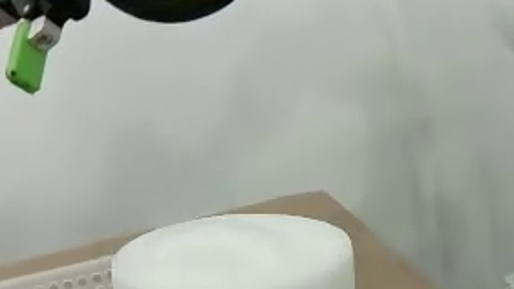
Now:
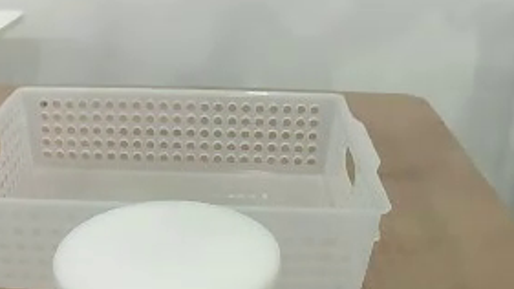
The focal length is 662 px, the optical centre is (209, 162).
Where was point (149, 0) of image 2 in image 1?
[27, 160]
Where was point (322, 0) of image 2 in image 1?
[199, 114]
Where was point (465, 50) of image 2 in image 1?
[353, 121]
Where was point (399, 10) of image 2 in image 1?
[277, 101]
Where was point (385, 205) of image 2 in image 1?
out of view
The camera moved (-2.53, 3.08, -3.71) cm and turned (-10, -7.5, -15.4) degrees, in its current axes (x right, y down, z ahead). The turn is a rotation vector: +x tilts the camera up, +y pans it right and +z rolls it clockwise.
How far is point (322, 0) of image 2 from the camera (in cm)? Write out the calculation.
In image 1: (199, 114)
Lens distortion: small
With the camera's turn undone = (199, 114) rotated by (10, 7.5, 15.4) degrees = (316, 6)
Shift in x = 316 - 322 = -6 px, too small to triangulate
Depth ≈ 131.1 cm
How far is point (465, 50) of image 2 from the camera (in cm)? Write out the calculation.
In image 1: (353, 121)
Lens distortion: too large to triangulate
Depth ≈ 131.5 cm
